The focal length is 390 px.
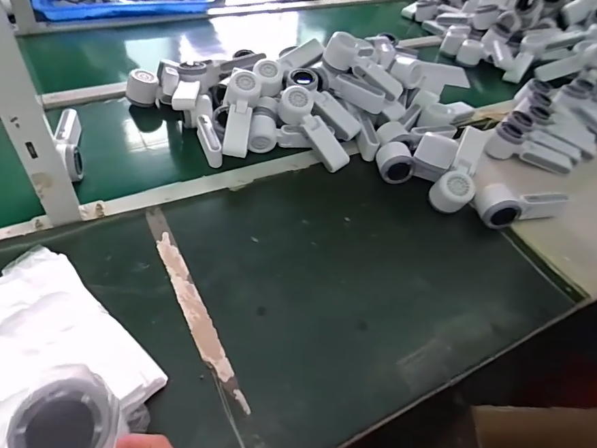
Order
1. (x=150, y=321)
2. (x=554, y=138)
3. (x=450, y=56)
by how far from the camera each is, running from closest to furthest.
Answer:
(x=150, y=321) → (x=554, y=138) → (x=450, y=56)

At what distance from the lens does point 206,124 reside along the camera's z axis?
689 mm

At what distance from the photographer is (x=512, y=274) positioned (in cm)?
62.5

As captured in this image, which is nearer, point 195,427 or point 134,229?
point 195,427

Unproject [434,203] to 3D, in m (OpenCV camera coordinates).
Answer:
(0.226, -0.034, 0.681)

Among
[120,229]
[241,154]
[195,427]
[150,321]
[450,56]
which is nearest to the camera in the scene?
[195,427]

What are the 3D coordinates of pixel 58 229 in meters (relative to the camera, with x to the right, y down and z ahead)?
(-0.333, 0.008, 0.518)

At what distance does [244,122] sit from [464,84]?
619 millimetres

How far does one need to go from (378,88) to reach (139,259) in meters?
0.522

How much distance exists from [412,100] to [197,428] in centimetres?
72.8

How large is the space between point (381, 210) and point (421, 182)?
83 mm

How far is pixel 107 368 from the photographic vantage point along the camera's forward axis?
1.243 ft

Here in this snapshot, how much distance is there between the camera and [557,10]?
111.6cm

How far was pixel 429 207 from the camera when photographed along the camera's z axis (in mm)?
699

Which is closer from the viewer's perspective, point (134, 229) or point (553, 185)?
point (134, 229)

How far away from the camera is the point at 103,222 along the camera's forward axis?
546 millimetres

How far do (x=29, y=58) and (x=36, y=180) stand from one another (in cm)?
71.0

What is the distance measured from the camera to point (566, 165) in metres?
0.808

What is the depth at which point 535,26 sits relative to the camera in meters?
1.128

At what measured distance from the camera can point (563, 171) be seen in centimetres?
80.8

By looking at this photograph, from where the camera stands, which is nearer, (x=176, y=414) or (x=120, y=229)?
(x=176, y=414)

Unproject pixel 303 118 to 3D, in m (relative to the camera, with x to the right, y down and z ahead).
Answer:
(0.007, -0.187, 0.699)

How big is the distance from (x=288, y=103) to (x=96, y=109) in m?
0.398
